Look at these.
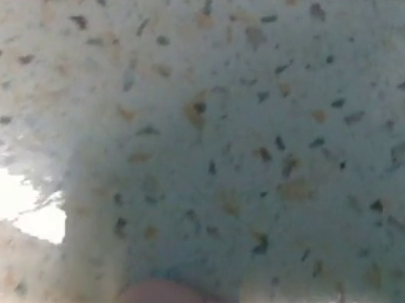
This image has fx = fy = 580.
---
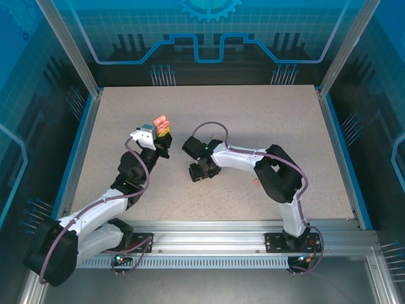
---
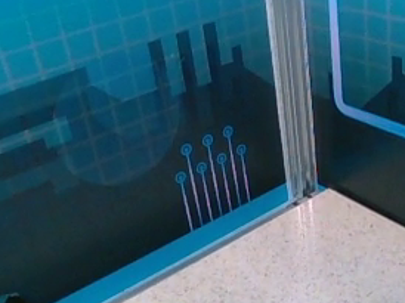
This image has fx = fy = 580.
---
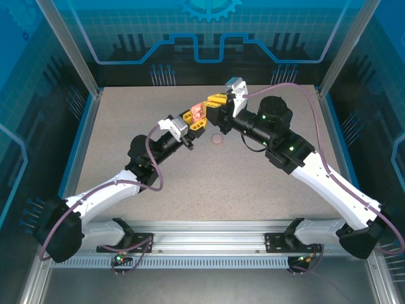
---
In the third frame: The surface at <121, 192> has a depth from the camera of 32 inches.
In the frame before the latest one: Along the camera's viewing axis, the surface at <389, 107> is 30 inches out.
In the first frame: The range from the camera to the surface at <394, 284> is 4 inches.
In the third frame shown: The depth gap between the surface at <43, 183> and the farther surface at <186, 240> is 6 inches.
